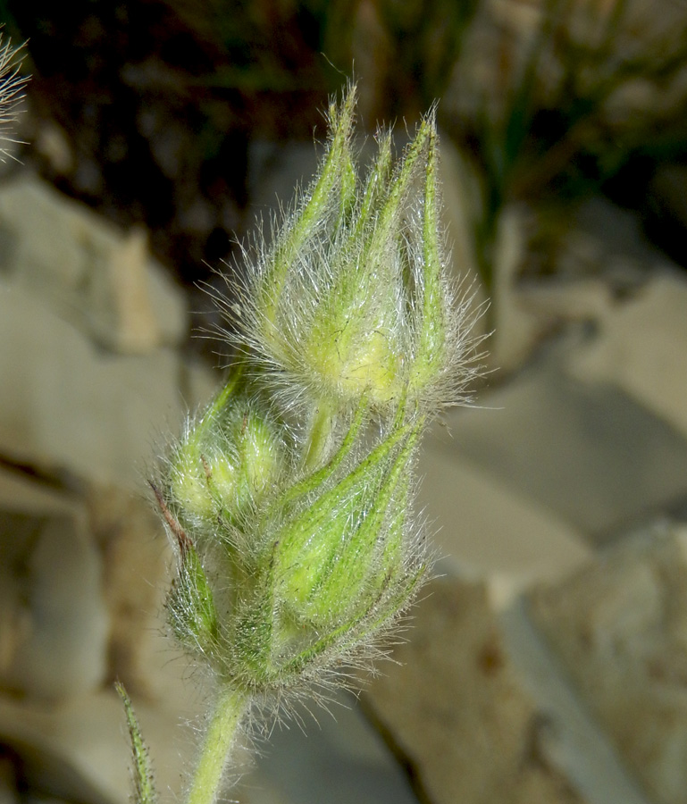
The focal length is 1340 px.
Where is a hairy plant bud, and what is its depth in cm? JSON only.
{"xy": [360, 284], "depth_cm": 6.3}
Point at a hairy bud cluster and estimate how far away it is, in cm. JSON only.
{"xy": [319, 428], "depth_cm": 6.5}
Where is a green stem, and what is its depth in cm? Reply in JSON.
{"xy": [319, 434], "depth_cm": 6.5}
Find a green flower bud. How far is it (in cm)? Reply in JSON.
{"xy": [339, 538], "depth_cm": 6.1}
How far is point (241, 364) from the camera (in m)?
0.066
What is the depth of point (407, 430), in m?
0.060
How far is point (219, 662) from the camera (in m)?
0.062
